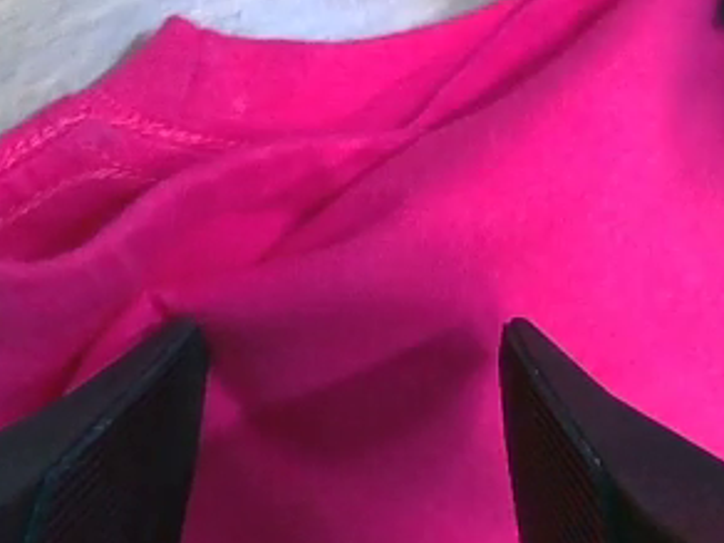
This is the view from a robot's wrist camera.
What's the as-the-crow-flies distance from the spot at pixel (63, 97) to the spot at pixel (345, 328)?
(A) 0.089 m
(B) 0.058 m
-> B
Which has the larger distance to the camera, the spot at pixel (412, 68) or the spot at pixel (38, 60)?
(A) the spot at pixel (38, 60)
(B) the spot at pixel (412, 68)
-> B
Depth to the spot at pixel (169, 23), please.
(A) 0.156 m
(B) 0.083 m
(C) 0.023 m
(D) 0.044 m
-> A
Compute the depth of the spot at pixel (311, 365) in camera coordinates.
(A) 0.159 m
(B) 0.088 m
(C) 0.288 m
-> A
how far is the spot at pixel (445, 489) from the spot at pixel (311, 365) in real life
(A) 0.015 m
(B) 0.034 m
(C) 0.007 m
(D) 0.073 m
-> B
